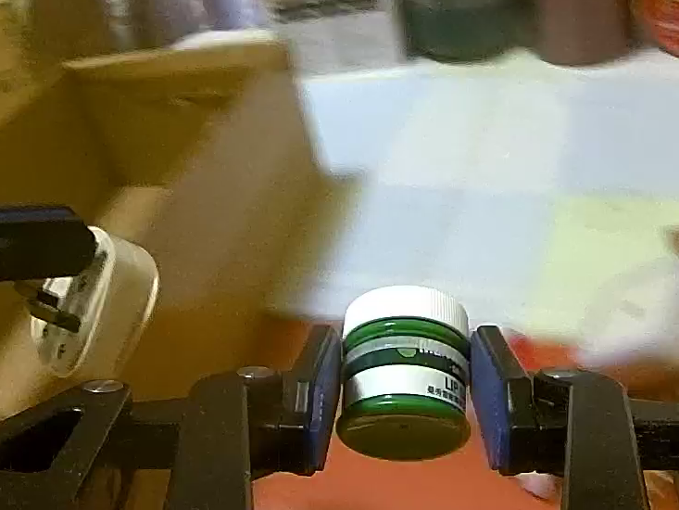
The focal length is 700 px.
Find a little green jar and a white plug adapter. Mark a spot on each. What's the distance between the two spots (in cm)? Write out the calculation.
Little green jar: pixel (403, 375), depth ≈ 12.0 cm
White plug adapter: pixel (93, 312), depth ≈ 19.2 cm
Gap in the image plane ≈ 9.4 cm
Depth gap = 19.2 − 12.0 = 7.2 cm
Total distance = √(gap in the image plane² + depth gap²) = √(9.4² + 7.2²) = 11.8 cm
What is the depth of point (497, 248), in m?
0.451
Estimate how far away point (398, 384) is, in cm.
11.9
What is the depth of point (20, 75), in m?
1.153
